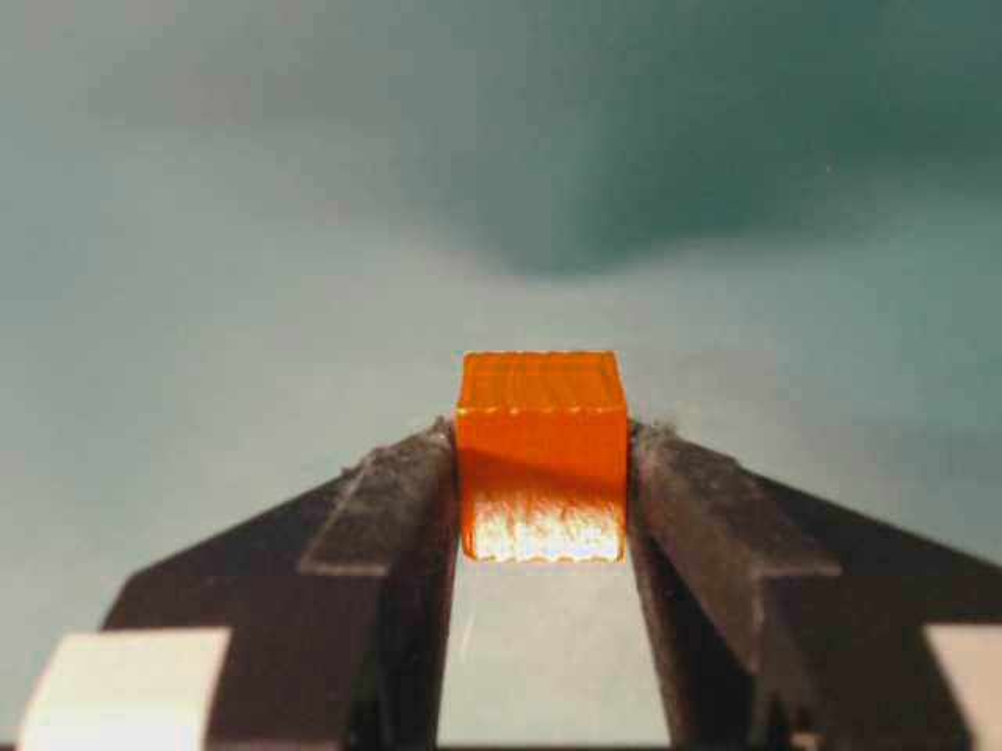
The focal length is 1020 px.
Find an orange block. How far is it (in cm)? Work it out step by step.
Location: (542, 438)
Endpoints: (541, 352), (541, 560)
Size in the image = 560 − 352 = 208 px
True size ≈ 2.9 cm
Distance = focal length × true size ÷ size in the image = 1020 × 2.9 ÷ 208 = 14.2 cm
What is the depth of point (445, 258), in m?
0.186
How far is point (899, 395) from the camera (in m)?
0.194
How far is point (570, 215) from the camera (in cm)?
18.2
